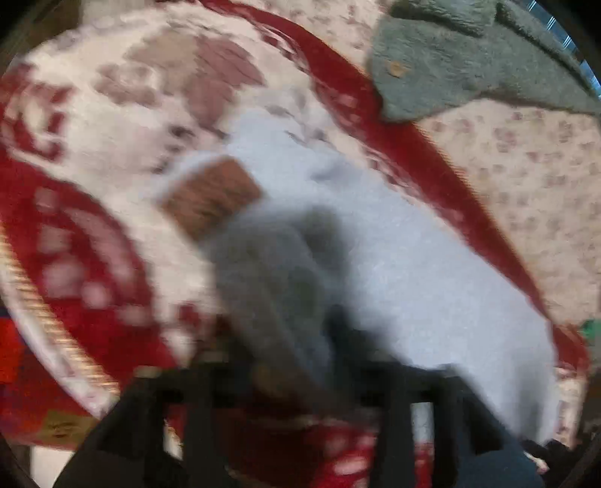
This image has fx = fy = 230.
I need the actual distance from point 147,108 to point 264,400, not the on-screen one. Use cm. Round it. 22 centimeters
Give me the depth of point 120,126. Use cm. Round it. 11 centimeters
what depth is point 399,74 at
Use cm. Round it. 26 centimeters
depth from camera for point 175,232
Use cm. Round it. 14 centimeters
If you measured straight from point 175,232 to point 103,280 with a ruler, what would you get (cm)? Round it. 6 centimeters
What depth does the camera see point 147,108 at (cm)? Round it. 12 centimeters
